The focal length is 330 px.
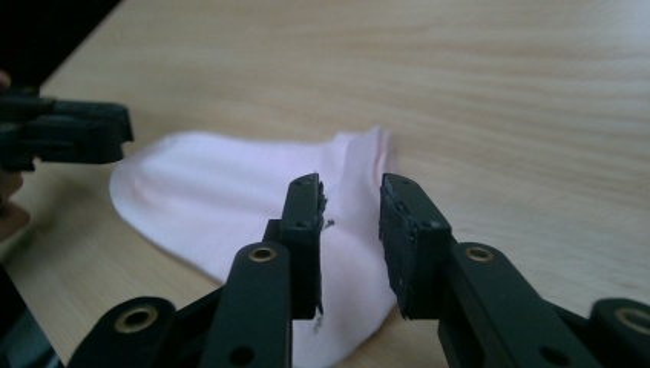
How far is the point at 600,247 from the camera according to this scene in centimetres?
10.8

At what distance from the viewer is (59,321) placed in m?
0.20

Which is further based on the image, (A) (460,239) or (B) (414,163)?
(B) (414,163)

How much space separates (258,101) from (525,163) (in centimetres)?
16.0

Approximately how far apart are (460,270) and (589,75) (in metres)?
0.13

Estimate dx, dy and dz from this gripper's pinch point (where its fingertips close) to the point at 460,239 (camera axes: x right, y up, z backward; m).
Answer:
(0.043, -0.015, -0.015)

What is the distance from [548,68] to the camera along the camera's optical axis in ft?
0.48

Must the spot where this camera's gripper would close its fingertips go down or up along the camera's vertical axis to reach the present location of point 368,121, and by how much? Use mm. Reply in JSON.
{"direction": "up", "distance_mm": 39}

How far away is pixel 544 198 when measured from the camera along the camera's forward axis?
0.402ft

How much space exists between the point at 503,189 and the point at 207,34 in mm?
285

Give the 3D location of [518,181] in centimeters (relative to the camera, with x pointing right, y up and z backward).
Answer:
(7.6, 0.1, -12.9)

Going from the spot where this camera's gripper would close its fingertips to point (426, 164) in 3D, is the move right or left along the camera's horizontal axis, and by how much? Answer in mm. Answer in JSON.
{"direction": "right", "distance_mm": 37}

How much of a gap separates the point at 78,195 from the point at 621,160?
330 mm

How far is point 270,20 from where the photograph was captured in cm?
27.0

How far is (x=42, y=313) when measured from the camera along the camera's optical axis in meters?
0.21

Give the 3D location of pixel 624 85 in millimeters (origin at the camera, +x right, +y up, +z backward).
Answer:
(119, 39, -131)

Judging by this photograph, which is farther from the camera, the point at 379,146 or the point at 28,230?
the point at 28,230

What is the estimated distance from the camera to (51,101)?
0.20 metres

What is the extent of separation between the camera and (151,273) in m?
0.18

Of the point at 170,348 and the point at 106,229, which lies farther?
the point at 106,229

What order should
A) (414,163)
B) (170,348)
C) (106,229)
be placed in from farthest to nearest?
(106,229)
(414,163)
(170,348)

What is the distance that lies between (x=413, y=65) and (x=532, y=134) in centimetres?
7.4

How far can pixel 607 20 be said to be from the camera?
148 millimetres

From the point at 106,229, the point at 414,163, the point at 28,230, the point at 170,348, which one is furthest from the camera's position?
the point at 28,230

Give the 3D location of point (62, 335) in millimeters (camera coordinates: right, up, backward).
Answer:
(-151, -87, -190)

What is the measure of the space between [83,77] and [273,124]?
1.040ft

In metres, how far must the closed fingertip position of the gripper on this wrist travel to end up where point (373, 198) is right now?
0.02
